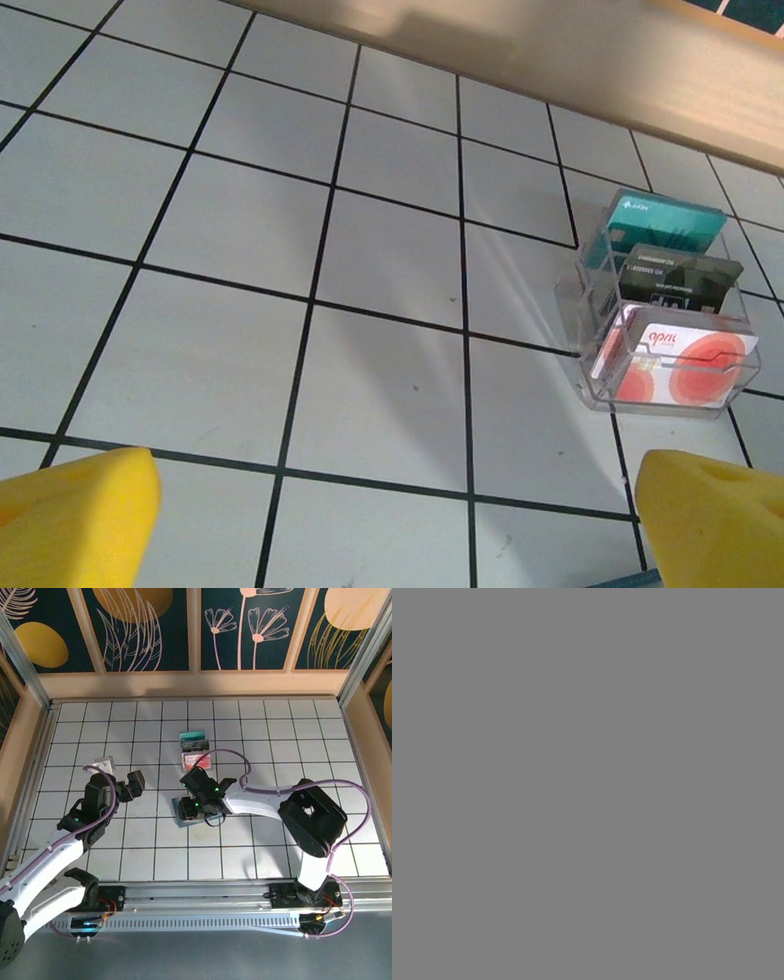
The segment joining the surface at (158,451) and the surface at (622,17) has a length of 536 millimetres.
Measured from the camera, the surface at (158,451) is 223 millimetres away.
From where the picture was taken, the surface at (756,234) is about 474 millimetres away.
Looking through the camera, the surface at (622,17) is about 465 millimetres away.
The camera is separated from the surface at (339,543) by 223 millimetres.
